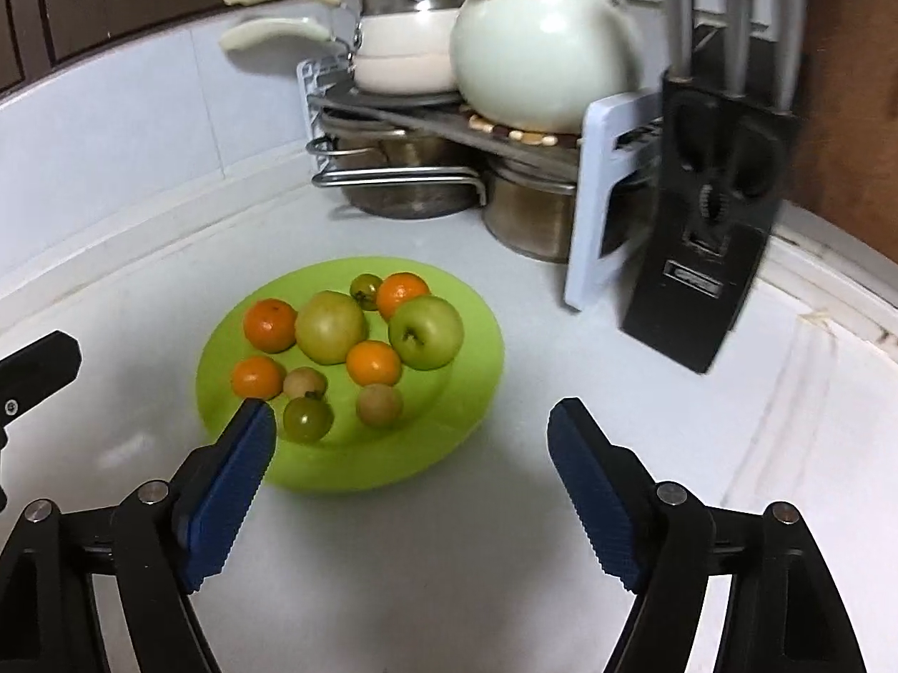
is the greener fruit at pixel column 427, row 333 more than 3 cm across
Answer yes or no. Yes.
In the camera's frame, what displacement brings the greener fruit at pixel column 427, row 333 to where the green fruit at pixel column 307, row 420 is? Give left/right, up/down and forward/back. In centimeters, please. No need to be exact. 7 cm to the left / 5 cm down / 3 cm back.
